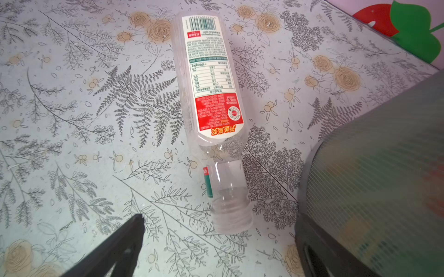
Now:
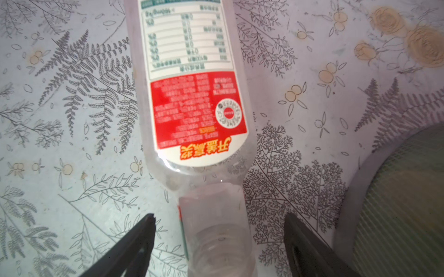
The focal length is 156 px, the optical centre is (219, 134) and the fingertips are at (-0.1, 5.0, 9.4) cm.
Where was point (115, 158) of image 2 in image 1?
[153, 149]
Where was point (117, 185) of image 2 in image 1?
[155, 167]
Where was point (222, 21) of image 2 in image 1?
[228, 68]
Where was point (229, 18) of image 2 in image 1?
[232, 67]
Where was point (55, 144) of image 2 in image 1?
[109, 141]
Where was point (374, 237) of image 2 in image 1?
[315, 184]
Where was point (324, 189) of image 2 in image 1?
[290, 165]
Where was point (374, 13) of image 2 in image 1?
[315, 58]
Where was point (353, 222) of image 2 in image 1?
[306, 180]
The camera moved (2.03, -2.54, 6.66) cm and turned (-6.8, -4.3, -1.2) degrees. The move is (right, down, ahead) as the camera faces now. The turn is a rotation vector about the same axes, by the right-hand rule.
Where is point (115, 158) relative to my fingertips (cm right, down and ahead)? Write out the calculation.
Same point in image 1: (153, 149)
Lens distortion: small
Without the rotation = (153, 149) rotated by (6.8, 4.3, 1.2) degrees = (167, 129)
Shift in x = 167 - 115 = 52 px
Pixels from centre = 167 - 219 = -52 px
Depth = (focal length * move right - pixels from centre * move ahead) / shift = (156 * 2.03 - (-52) * 6.66) / 52 = (316.68 - (-346.32)) / 52 = 663 / 52 = 12.8 cm
Right of the camera: about -8.6 cm
Down from the camera: about 1.8 cm
From the fingertips = (right, down, depth) - fingertips = (-8.6, 1.8, 12.8) - (-0.1, 5.0, 9.4) = (-8.5, -3.2, 3.4) cm
Would closing now pinch that exact spot? no
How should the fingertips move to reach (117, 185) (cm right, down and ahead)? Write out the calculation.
Same point in image 1: (155, 167)
Lens distortion: small
Without the rotation = (155, 167) rotated by (6.8, 4.3, 1.2) degrees = (169, 146)
Shift in x = 169 - 117 = 52 px
Pixels from centre = 169 - 219 = -50 px
Depth = (focal length * move right - pixels from centre * move ahead) / shift = (156 * 2.03 - (-50) * 6.66) / 52 = (316.68 - (-333)) / 52 = 649.68 / 52 = 12.5 cm
Right of the camera: about -8.2 cm
Down from the camera: about 3.8 cm
From the fingertips = (right, down, depth) - fingertips = (-8.2, 3.8, 12.5) - (-0.1, 5.0, 9.4) = (-8.1, -1.2, 3.1) cm
Would closing now pinch that exact spot? no
